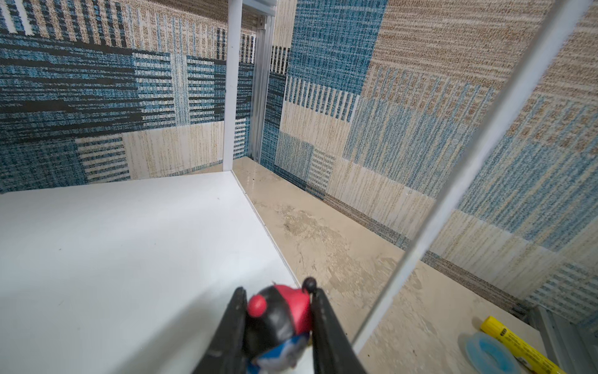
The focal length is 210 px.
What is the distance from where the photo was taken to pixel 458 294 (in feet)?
1.213

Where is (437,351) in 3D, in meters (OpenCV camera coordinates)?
(0.205, 0.216, 0.283)

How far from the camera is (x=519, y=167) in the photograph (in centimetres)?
34.4

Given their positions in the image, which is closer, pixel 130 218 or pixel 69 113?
pixel 130 218

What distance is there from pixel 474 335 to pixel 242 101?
2.177ft

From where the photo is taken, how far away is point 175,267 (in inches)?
5.33

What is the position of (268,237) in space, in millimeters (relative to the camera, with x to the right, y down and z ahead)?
(-15, 43, 171)

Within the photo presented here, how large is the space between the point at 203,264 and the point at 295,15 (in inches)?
22.45

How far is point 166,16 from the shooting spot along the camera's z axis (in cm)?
40.1

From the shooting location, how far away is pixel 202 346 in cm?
10.3

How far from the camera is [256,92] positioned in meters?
0.631

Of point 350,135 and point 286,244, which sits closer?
point 286,244

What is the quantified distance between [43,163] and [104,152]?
0.083 metres

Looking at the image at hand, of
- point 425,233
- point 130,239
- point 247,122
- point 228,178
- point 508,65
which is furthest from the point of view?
point 247,122

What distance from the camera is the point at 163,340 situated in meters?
0.102

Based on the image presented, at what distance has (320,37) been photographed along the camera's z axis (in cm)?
48.6

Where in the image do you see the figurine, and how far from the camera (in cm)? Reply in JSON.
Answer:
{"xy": [278, 310], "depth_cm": 7.9}

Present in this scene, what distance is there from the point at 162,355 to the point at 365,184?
49.8 centimetres
